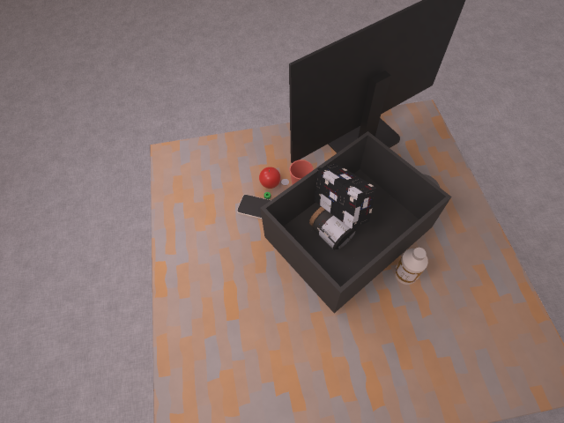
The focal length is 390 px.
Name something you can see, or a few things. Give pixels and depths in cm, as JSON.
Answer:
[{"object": "bottle", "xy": [411, 265], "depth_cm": 98.2}, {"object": "jar", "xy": [331, 228], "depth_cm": 106.7}, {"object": "monitor", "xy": [362, 75], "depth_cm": 105.5}]

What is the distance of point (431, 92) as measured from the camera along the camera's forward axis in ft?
7.482

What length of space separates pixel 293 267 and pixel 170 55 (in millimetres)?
2006

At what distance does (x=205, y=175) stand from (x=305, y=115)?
16.51 inches

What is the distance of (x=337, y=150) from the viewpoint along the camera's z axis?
130.1cm

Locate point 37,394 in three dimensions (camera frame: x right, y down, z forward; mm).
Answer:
(-959, 717, 1517)

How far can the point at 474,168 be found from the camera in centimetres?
199.4

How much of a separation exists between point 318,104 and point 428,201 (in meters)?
0.407

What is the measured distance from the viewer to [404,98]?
1.283 m

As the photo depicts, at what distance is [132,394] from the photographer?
1.506m

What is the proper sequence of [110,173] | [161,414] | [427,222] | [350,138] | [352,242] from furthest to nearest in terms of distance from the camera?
[110,173], [350,138], [352,242], [427,222], [161,414]

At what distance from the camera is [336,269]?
43.07 inches

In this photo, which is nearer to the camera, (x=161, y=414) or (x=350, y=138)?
(x=161, y=414)

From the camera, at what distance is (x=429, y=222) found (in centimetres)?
105.7

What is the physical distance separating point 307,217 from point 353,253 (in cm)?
17.9

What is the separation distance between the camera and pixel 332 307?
1010 mm

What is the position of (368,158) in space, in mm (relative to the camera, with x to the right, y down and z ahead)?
(267, -164, 1188)

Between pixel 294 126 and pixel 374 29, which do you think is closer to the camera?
pixel 374 29
